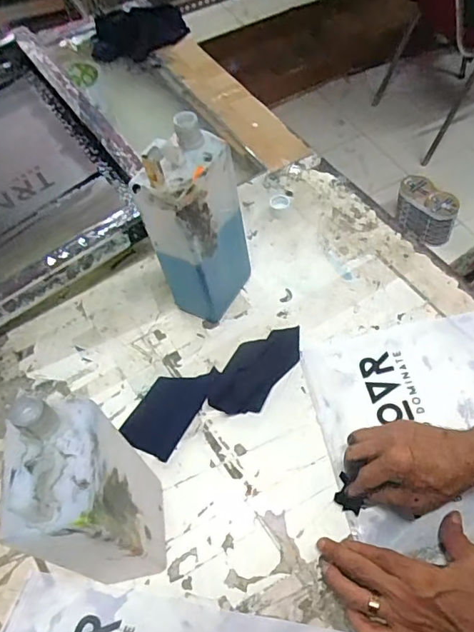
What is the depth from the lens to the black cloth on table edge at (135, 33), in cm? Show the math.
Edge pixels: (91, 38), (190, 31)
Real size parallel to the image plane ≈ 18.0 cm
Apparent size = √((190 − 91)² + (38 − 31)²) = 99 px
Focal length ≈ 490 px
Distance = focal length × real size / apparent size = 490 × 18.0 / 99 = 89.1 cm
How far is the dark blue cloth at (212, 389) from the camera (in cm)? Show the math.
Edge pixels: (120, 432), (299, 335)
Real size parallel to the image plane ≈ 23.3 cm
Apparent size = √((299 − 120)² + (432 − 335)²) = 204 px
Distance = focal length × real size / apparent size = 490 × 23.3 / 204 = 56.0 cm
